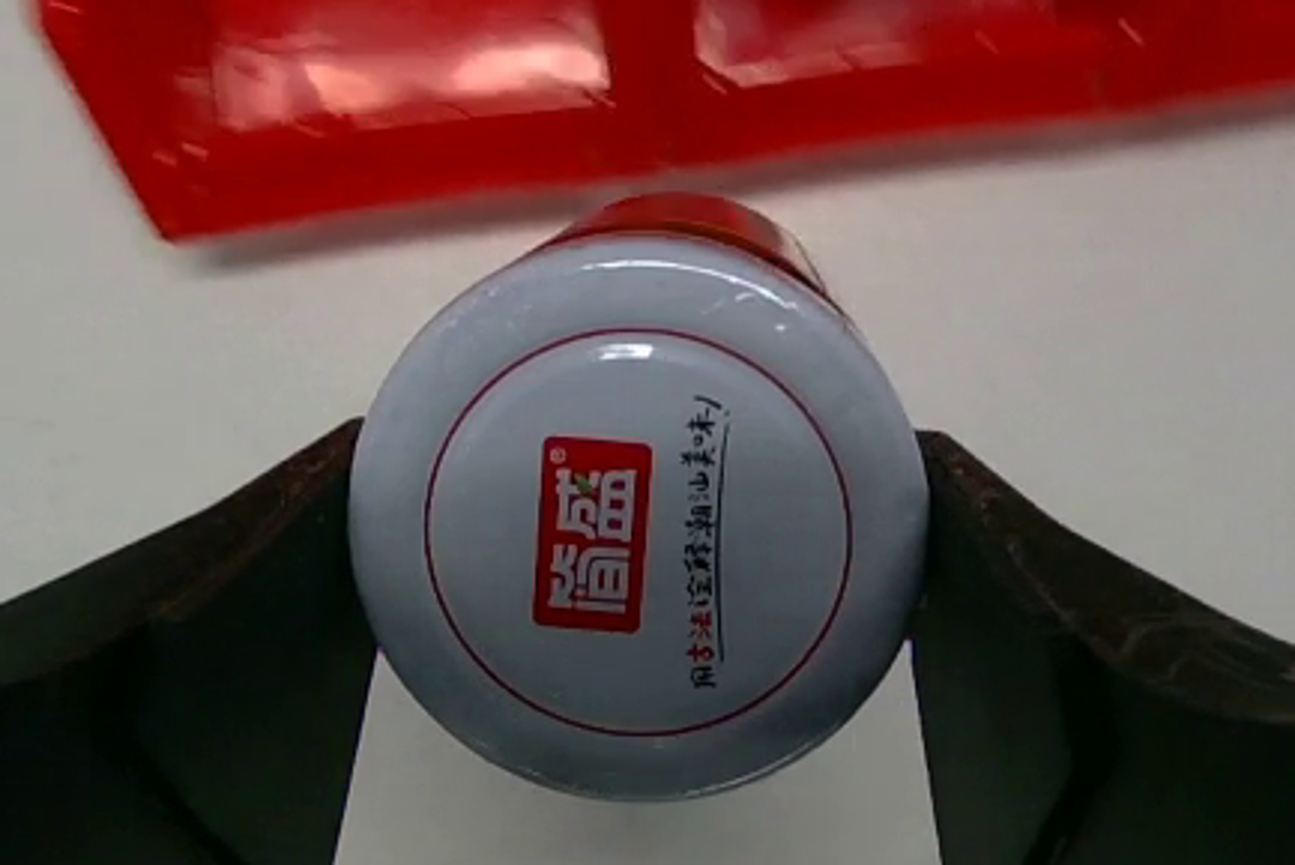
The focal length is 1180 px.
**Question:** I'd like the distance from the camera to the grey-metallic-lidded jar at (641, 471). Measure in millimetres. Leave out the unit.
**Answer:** 117

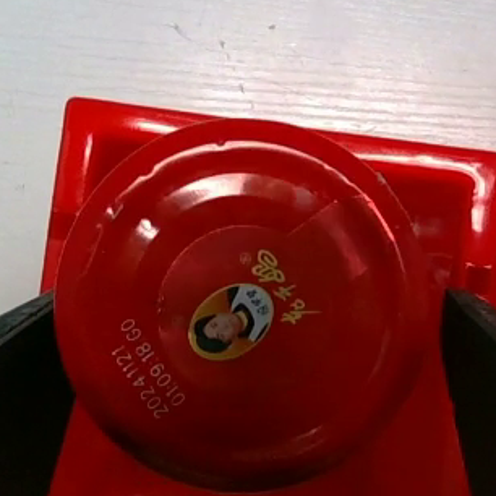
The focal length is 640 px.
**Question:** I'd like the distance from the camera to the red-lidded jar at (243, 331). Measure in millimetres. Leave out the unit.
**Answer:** 111

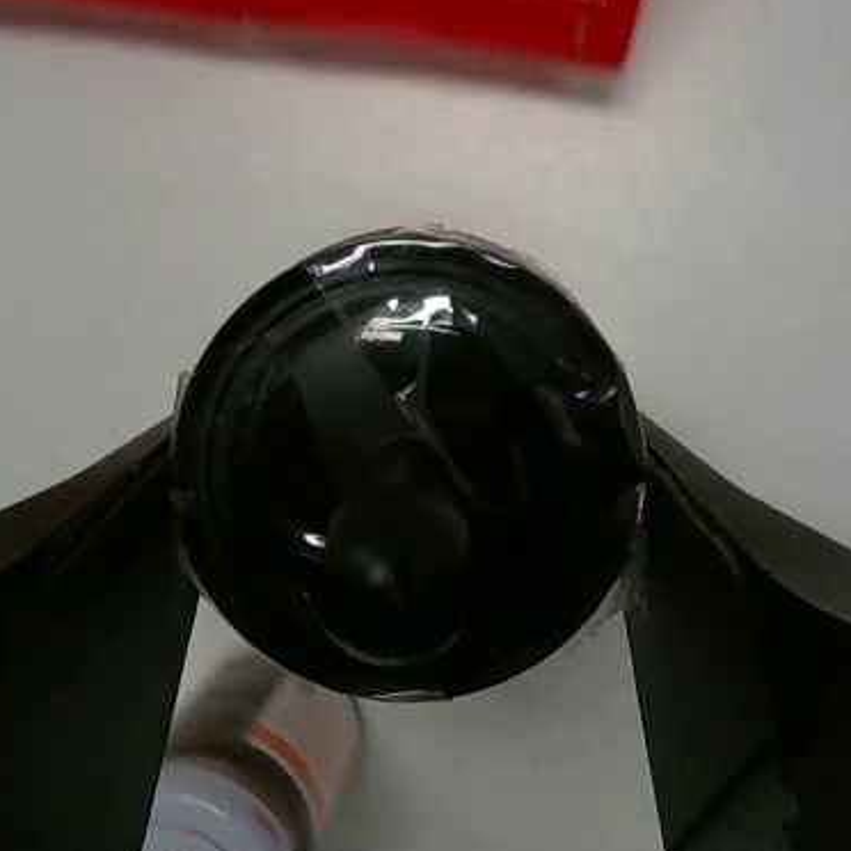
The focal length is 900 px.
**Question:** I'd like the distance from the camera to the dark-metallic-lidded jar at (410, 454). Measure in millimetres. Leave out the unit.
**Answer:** 107

